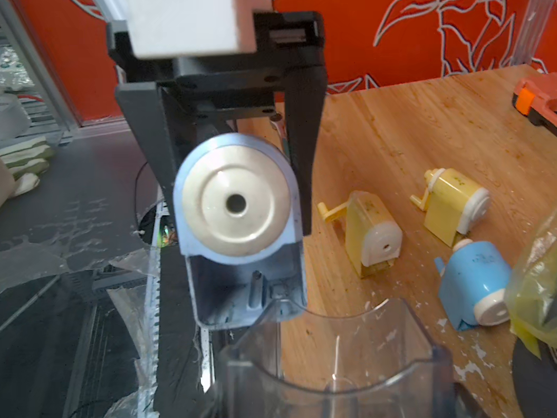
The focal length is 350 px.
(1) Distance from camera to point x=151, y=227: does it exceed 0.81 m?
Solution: no
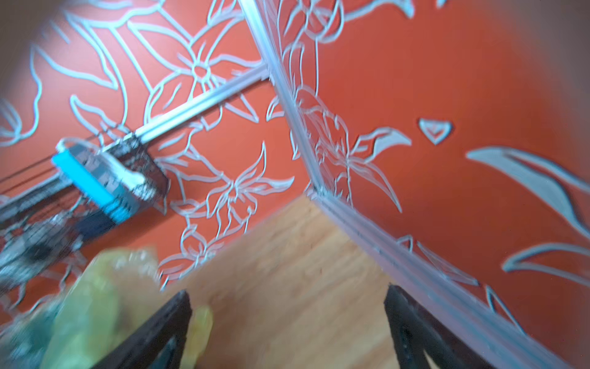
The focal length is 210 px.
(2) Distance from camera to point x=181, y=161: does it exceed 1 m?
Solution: no
